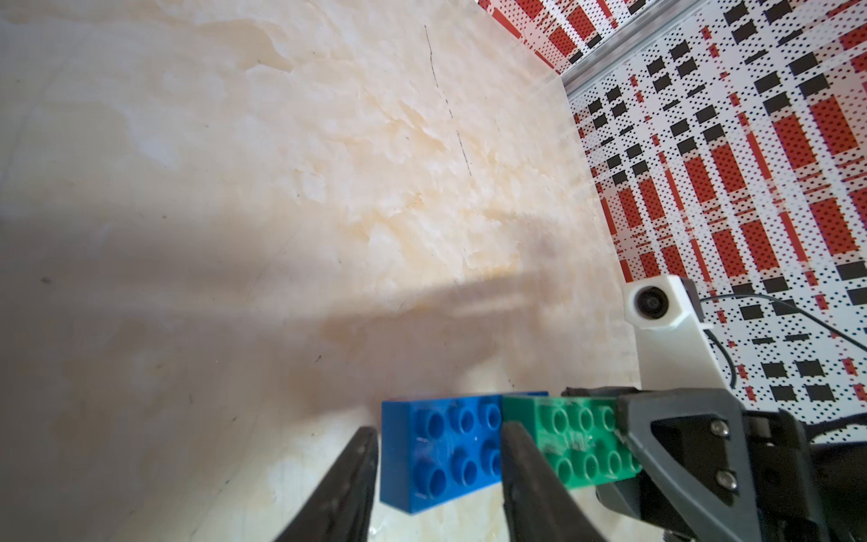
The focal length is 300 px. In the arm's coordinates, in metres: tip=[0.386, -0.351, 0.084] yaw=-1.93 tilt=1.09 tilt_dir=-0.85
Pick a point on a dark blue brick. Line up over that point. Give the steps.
Dark blue brick: at (441, 455)
Where the gripper would land: (413, 438)
Gap right in the picture ≈ 0.012 m
Gap up in the picture ≈ -0.006 m
Picture right, in the arm's axes = (cos(yaw), sin(yaw)) = (cos(-1.93), sin(-1.93)) = (-0.352, -0.936)
Picture up, in the arm's axes = (-sin(yaw), cos(yaw)) = (0.936, -0.352)
Move = gap right * picture right + gap up * picture up = 0.012 * (-0.352, -0.936) + (-0.006) * (0.936, -0.352) = (-0.010, -0.009) m
Target = tip + move = (0.386, -0.351) + (-0.010, -0.009) = (0.376, -0.360) m
Distance to move = sqrt((-0.010)^2 + (-0.009)^2) = 0.013 m
Lined up already (within 0.02 m)? 0.013 < 0.02, so yes
